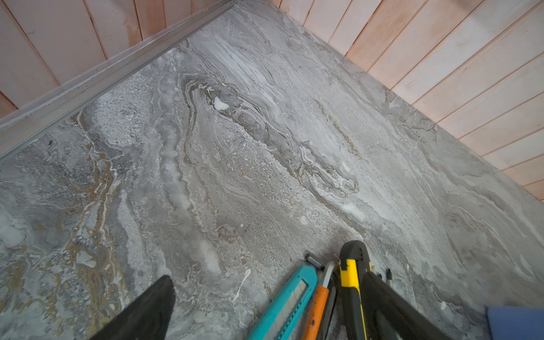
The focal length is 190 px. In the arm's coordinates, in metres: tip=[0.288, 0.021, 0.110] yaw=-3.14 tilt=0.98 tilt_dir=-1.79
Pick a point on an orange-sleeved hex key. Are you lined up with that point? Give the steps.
Orange-sleeved hex key: pixel (322, 292)
Spot straight below the gripper: (230, 284)
Offset right in the picture ≈ 0.091 m
Offset up in the picture ≈ -0.008 m
Picture right, in the arm's axes = (cos(yaw), sin(yaw)) = (cos(-3.14), sin(-3.14)) = (-1.000, -0.002)
Picture up, in the arm's axes = (-sin(yaw), cos(yaw)) = (0.002, -1.000)
Move = offset right × picture right + offset up × picture up = 0.091 × (-1.000, -0.002) + (-0.008) × (0.002, -1.000) = (-0.091, 0.008) m
Goal = tip + move = (0.288, 0.021) + (-0.091, 0.008) = (0.197, 0.029) m
Distance to move = √((-0.091)² + 0.008²) = 0.091 m
Lined up (within 0.02 m)? 0.091 ≥ 0.02, so no
